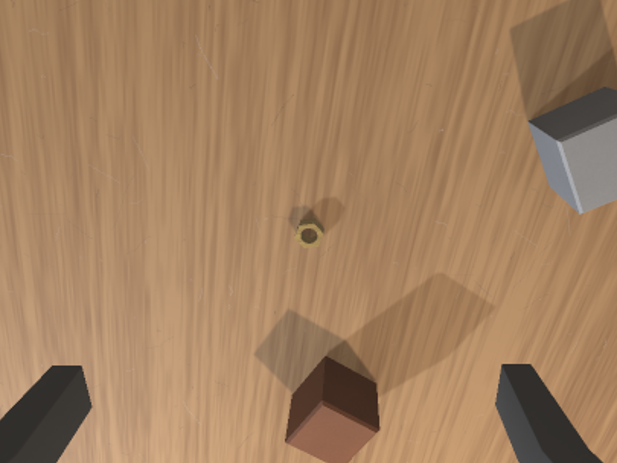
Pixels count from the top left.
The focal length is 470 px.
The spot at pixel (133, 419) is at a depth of 234 millimetres.
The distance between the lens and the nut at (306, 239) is 181 millimetres.
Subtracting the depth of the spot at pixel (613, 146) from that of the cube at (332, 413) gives 54 millimetres.
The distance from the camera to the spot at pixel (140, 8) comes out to 153 millimetres.
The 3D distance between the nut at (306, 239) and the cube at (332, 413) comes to 68 millimetres.
